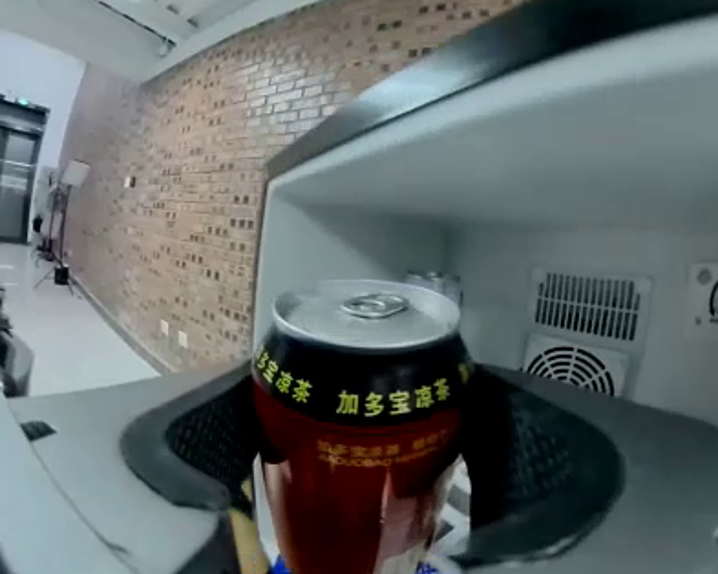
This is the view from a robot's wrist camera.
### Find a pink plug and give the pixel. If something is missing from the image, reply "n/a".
n/a

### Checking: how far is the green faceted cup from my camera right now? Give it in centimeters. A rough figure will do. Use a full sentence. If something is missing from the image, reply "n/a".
n/a

### Do you have the upright red can in sight? Reply YES or NO.
YES

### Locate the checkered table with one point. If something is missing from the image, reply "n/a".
n/a

